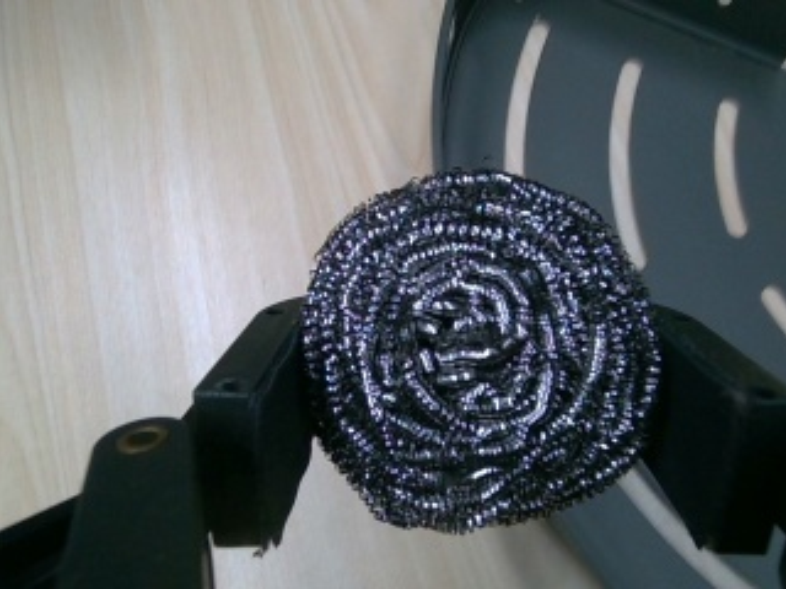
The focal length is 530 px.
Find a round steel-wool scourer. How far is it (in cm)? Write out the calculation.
Location: (480, 337)
Edges: (447, 175), (513, 520)
Span in the image = sqrt((513 - 447)^2 + (520 - 175)^2) = 351 px
Physical span ≈ 4.6 cm
Distance from the camera = focal length * physical span / span in the image = 530 * 4.6 / 351 = 6.9 cm
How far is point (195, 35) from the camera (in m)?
0.224
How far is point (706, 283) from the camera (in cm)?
19.1
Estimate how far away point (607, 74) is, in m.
0.211
